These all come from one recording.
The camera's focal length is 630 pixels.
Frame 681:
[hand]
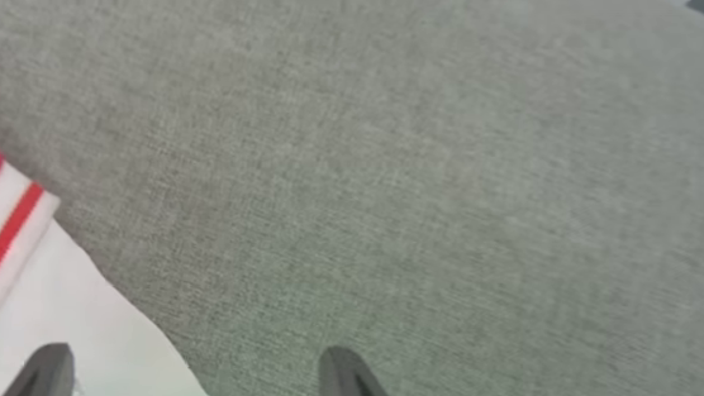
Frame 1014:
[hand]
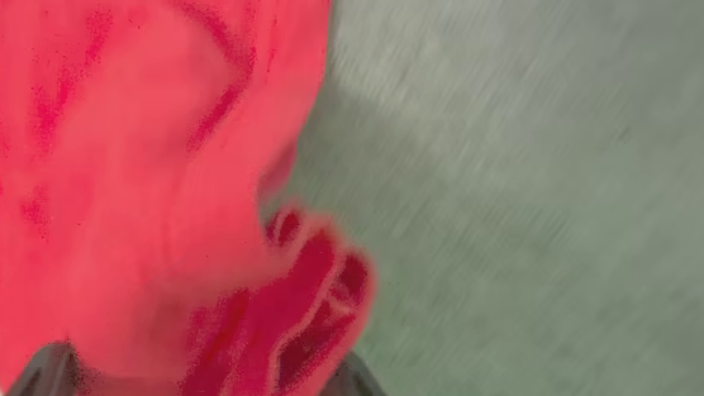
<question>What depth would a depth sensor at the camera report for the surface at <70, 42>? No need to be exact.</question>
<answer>13 centimetres</answer>
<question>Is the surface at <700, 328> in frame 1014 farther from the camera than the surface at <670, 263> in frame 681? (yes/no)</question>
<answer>no</answer>
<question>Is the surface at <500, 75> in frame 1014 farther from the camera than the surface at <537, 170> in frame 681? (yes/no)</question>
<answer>no</answer>
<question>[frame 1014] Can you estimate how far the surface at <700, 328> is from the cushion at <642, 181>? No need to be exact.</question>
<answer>3 centimetres</answer>
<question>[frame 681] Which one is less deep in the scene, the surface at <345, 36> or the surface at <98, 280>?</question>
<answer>the surface at <98, 280></answer>
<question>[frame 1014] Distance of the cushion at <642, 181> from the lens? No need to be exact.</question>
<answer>14 centimetres</answer>
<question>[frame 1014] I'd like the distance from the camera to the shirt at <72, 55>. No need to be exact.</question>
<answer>13 centimetres</answer>
